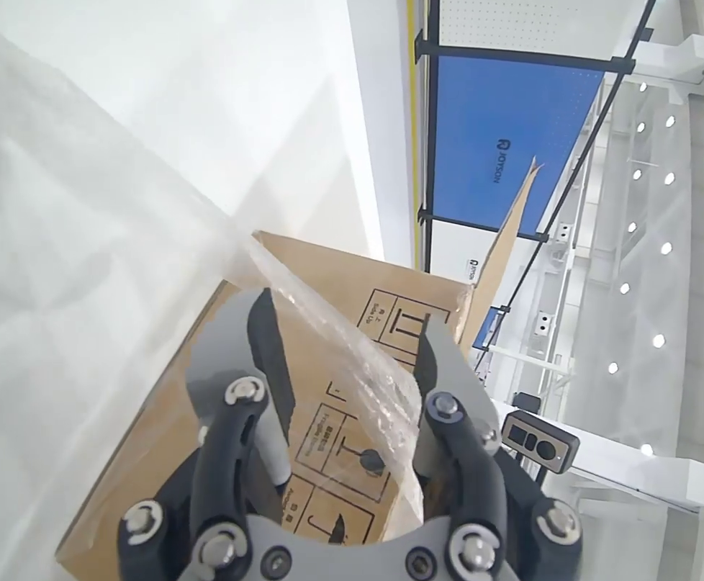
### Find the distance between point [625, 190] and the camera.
I'd estimate 5602 millimetres.

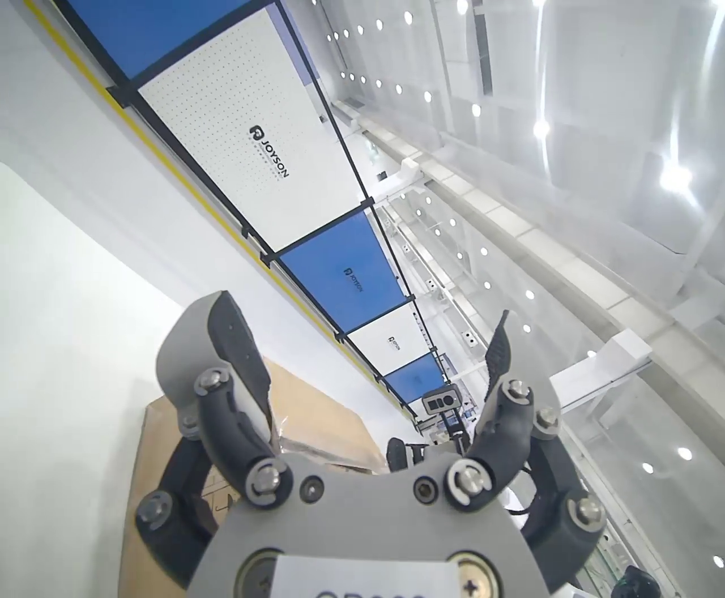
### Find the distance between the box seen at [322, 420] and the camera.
I'd estimate 382 millimetres.

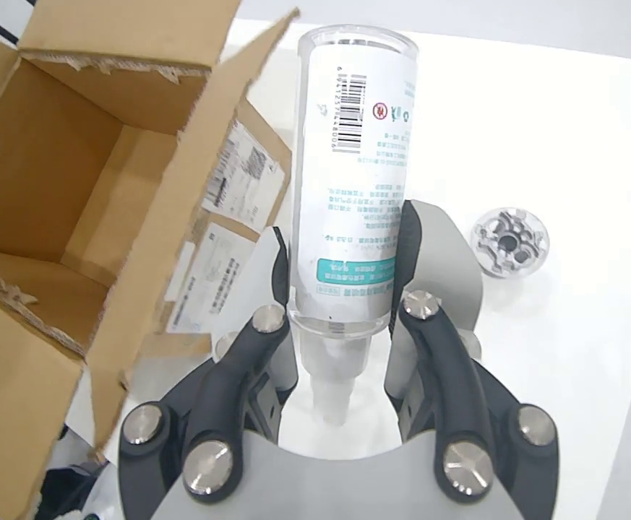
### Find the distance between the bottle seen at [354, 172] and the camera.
I'd estimate 94 millimetres.

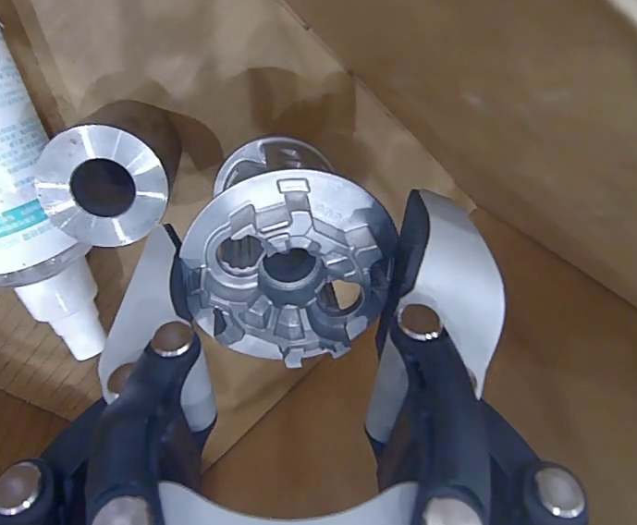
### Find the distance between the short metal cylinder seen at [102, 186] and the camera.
I'd estimate 138 millimetres.

